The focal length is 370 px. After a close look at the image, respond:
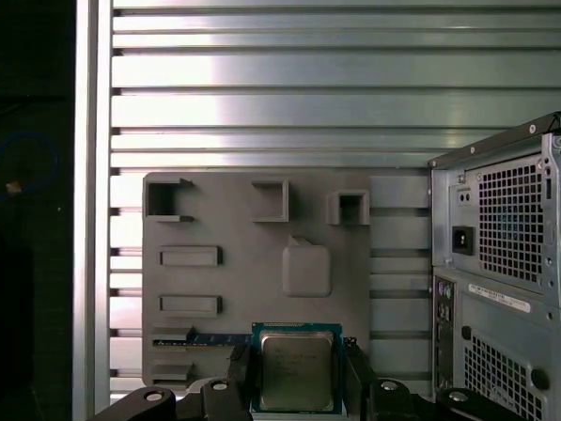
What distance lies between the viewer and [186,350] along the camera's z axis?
0.33m

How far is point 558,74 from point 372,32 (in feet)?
0.61

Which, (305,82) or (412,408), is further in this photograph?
(305,82)

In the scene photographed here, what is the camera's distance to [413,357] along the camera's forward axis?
0.36 meters

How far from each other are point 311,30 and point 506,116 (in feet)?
0.68

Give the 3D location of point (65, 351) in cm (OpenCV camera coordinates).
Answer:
(-71.1, 46.7, 120.1)

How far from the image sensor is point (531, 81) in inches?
14.33

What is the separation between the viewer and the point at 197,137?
36.7 centimetres

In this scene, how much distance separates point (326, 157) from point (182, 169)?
0.466 ft

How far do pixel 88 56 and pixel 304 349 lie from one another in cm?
36.3

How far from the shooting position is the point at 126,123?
0.37m

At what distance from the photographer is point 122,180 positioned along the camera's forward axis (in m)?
0.37

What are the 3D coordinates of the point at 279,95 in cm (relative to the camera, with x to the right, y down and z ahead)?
(-0.1, -11.3, 36.7)

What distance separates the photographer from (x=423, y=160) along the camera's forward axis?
1.195ft

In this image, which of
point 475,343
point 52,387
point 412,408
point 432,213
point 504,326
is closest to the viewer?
point 412,408

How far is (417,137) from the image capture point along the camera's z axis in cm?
36.5

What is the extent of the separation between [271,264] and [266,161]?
0.10 meters

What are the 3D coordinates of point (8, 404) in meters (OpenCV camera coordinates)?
(-0.901, 0.644, 1.199)

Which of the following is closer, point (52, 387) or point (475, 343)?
point (475, 343)

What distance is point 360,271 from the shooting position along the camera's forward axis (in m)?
0.36

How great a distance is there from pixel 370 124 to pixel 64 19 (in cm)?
132.9

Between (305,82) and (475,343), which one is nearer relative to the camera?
(475,343)

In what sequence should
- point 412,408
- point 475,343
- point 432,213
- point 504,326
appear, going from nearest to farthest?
point 412,408
point 504,326
point 475,343
point 432,213
